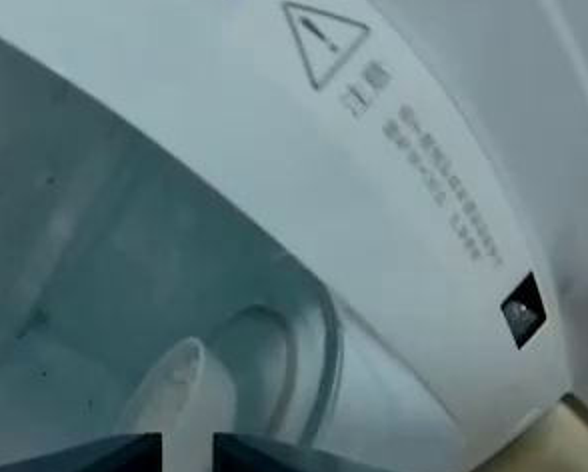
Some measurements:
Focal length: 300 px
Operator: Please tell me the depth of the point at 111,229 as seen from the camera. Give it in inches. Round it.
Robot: Maybe 11 in.
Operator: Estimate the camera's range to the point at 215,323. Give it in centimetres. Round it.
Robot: It's 29 cm away.
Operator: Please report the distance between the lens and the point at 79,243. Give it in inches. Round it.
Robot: About 10 in.
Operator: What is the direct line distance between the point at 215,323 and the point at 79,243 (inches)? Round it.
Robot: It's about 7 in.
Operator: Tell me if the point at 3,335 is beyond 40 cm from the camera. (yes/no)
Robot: No
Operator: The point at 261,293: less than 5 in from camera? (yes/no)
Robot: No
